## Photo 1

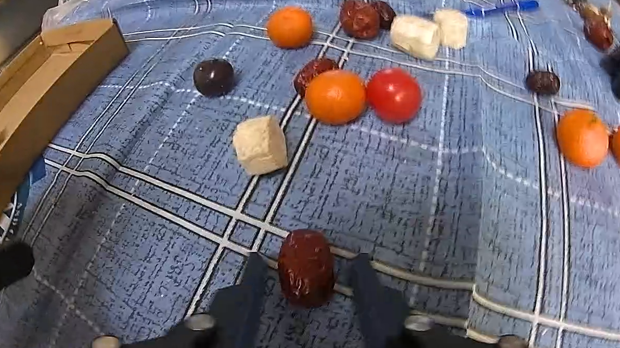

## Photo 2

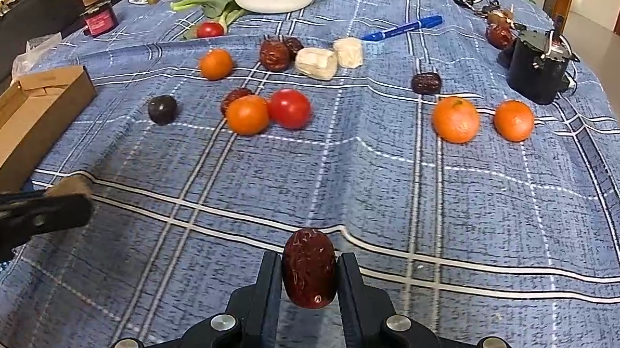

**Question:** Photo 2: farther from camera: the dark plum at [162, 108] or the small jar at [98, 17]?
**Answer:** The small jar

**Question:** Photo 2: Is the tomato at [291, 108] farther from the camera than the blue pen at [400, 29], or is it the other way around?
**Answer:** The blue pen

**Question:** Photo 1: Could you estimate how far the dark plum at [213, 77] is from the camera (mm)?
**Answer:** 189 millimeters

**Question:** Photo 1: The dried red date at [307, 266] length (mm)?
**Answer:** 31 millimeters

